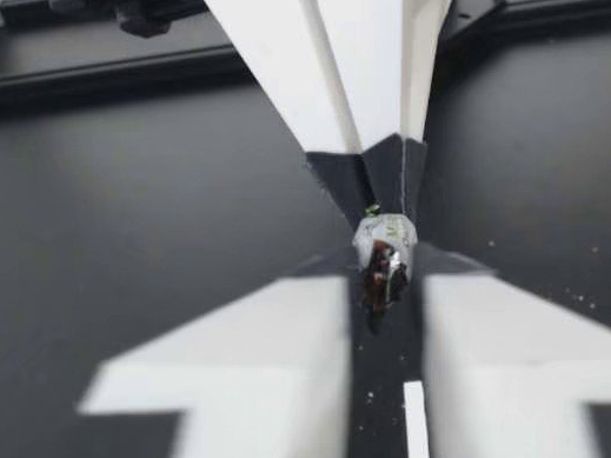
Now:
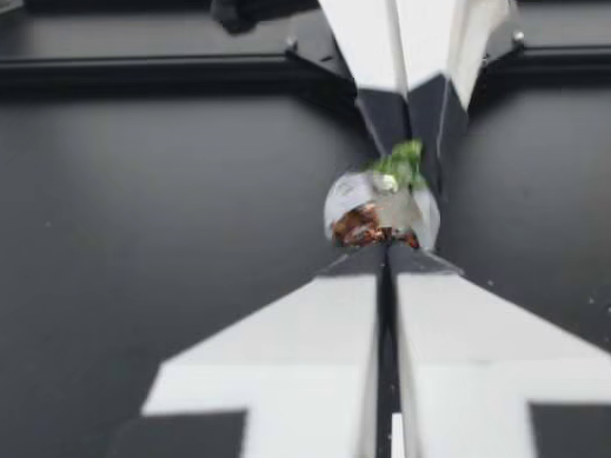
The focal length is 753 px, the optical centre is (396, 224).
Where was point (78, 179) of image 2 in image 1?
[71, 189]
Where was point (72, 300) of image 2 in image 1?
[75, 309]
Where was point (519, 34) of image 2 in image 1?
out of view
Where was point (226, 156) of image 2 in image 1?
[216, 148]
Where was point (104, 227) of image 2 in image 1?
[100, 233]
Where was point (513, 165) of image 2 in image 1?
[505, 123]
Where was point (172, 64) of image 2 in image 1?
[154, 63]
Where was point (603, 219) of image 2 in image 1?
[601, 167]
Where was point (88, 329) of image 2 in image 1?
[93, 335]
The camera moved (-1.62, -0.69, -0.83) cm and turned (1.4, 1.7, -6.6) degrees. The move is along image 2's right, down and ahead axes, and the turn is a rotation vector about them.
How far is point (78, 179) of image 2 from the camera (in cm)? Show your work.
In image 1: (71, 189)
Lens distortion: small
Without the rotation = (71, 189) rotated by (-1.4, -1.7, 6.6) degrees = (50, 168)
Shift in x = 50 - 78 = -28 px
Pixels from centre = 50 - 396 = -346 px
Depth = (focal length · move right - pixels from centre · move ahead) / shift = (753 · (-1.62) - (-346) · (-0.83)) / (-28) = (-1219.86 - 287.18) / (-28) = -1507.04 / (-28) = 53.8 cm
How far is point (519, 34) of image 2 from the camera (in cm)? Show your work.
In image 1: out of view, so can't triangulate
Estimated depth ≈ 62.5 cm
